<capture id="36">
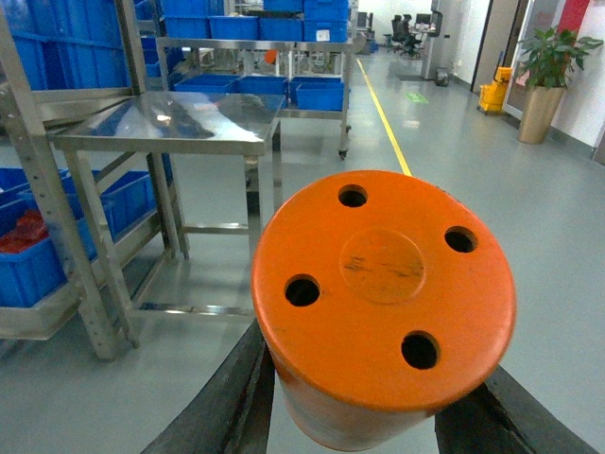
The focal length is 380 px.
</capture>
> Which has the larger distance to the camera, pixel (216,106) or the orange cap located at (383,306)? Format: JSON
{"estimate": "pixel (216,106)"}
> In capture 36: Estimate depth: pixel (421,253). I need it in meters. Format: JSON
{"estimate_m": 0.07}
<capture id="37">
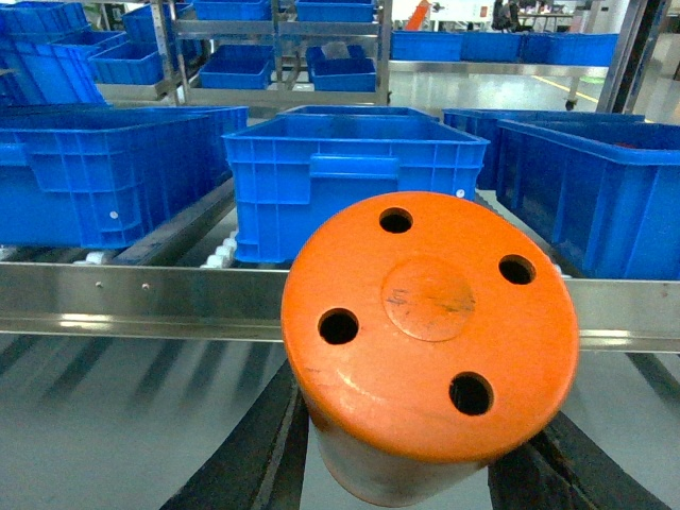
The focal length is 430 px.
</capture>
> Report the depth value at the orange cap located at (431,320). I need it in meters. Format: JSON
{"estimate_m": 0.06}
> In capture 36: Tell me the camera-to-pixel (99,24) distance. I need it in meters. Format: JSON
{"estimate_m": 1.27}
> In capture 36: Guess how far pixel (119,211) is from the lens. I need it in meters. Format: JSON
{"estimate_m": 1.51}
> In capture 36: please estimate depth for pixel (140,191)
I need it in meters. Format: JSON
{"estimate_m": 1.69}
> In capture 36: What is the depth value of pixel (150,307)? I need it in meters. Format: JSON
{"estimate_m": 1.29}
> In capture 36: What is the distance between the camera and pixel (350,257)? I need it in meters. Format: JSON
{"estimate_m": 0.07}
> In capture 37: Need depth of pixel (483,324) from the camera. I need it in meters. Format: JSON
{"estimate_m": 0.06}
